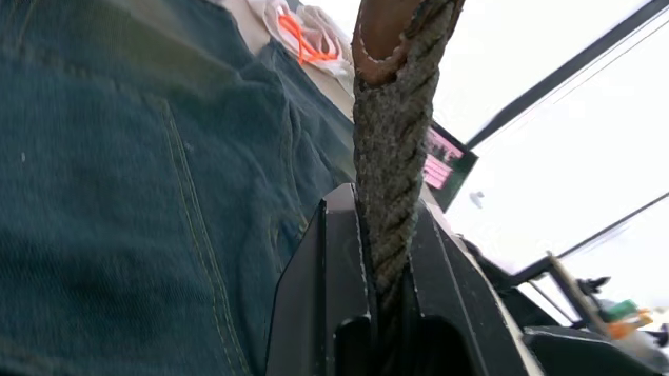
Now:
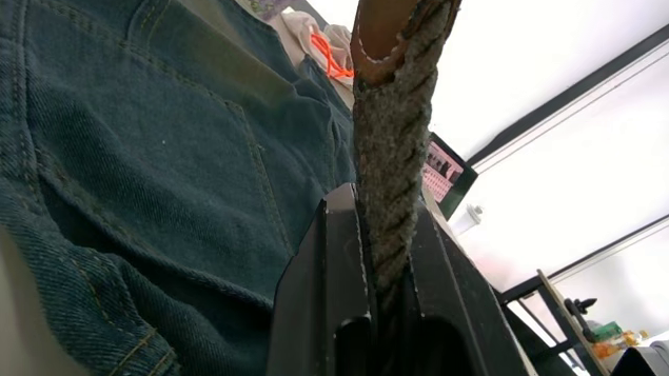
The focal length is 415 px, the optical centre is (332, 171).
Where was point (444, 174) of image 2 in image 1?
[441, 159]
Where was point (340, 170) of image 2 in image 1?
[301, 164]
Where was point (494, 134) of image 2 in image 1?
[495, 113]
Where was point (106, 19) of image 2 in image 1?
out of view
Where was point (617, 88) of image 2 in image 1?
[623, 56]
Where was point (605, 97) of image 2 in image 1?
[610, 66]
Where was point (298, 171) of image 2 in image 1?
[242, 173]
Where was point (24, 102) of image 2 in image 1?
out of view
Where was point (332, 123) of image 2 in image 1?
[290, 111]
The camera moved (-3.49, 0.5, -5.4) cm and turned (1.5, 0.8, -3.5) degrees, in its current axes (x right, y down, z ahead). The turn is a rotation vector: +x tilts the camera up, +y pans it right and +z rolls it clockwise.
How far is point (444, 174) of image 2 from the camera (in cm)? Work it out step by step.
Same point in image 1: (441, 159)
Lens distortion: small
Corrected for the turn = (441, 159) rotated by (-1.5, -0.8, 3.5) degrees = (435, 176)
Disparity in x = 435 - 444 = -9 px, too small to triangulate
Depth by eye ~ 116.6 cm
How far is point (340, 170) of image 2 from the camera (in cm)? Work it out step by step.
Same point in image 1: (301, 164)
Lens distortion: small
Corrected for the turn = (301, 164) rotated by (-1.5, -0.8, 3.5) degrees = (295, 173)
Disparity in x = 295 - 340 = -45 px
Pixels from centre = 295 - 332 = -37 px
Depth = (focal length * move right - pixels from centre * move ahead) / disparity = (415 * (-3.49) - (-37) * (-5.4)) / (-45) = (-1448.35 - 199.8) / (-45) = -1648.15 / (-45) = 36.6 cm
